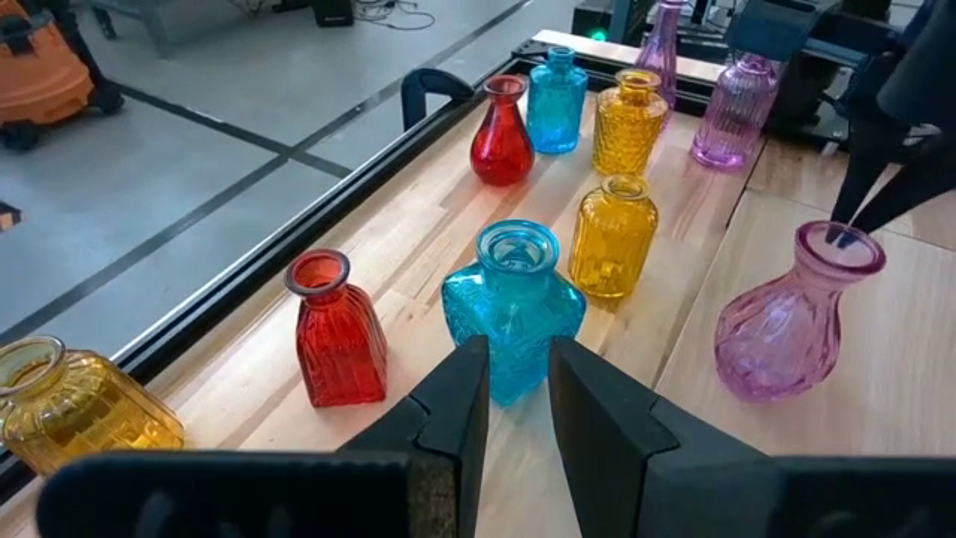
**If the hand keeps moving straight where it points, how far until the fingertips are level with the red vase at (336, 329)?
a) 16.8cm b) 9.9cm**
a) 16.8cm

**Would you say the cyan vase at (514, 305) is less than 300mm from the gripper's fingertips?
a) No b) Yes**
b) Yes

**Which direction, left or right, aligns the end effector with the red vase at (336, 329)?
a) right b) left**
b) left

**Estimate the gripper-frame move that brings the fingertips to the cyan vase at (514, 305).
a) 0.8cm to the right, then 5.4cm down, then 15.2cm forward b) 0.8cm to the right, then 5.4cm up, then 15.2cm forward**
a) 0.8cm to the right, then 5.4cm down, then 15.2cm forward

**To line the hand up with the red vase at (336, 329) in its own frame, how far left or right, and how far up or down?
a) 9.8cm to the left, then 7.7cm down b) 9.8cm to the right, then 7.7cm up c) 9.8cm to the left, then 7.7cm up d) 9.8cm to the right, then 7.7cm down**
a) 9.8cm to the left, then 7.7cm down

